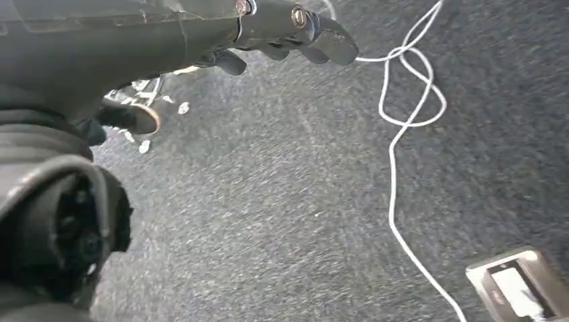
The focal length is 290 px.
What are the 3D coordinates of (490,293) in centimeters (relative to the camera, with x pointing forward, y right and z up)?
(45.1, 32.0, -20.9)

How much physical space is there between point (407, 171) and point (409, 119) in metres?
0.118

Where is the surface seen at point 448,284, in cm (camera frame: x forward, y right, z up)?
(48.2, 27.0, -20.8)

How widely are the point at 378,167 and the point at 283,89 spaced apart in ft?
1.175

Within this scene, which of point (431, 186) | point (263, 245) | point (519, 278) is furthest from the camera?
point (263, 245)

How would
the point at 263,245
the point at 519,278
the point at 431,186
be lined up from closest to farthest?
the point at 519,278 < the point at 431,186 < the point at 263,245

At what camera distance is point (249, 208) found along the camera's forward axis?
2.367ft

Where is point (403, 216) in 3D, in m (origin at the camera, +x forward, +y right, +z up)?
(0.555, 0.221, -0.105)

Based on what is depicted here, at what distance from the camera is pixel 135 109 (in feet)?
2.878

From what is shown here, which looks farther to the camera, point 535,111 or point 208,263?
point 208,263

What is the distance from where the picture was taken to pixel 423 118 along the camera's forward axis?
606mm

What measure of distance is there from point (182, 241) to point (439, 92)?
2.397 feet

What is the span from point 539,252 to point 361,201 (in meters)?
0.293

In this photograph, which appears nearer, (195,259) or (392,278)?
(392,278)

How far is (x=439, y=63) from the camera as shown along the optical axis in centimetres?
63.4

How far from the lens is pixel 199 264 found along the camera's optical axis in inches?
28.67

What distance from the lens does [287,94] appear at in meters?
0.797

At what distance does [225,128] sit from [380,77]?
1.492ft

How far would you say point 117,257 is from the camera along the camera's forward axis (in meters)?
0.863

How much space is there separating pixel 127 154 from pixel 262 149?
0.570m

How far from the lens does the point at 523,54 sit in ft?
1.842

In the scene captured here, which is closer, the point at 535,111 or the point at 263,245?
the point at 535,111

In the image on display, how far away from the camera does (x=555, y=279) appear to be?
0.424 metres
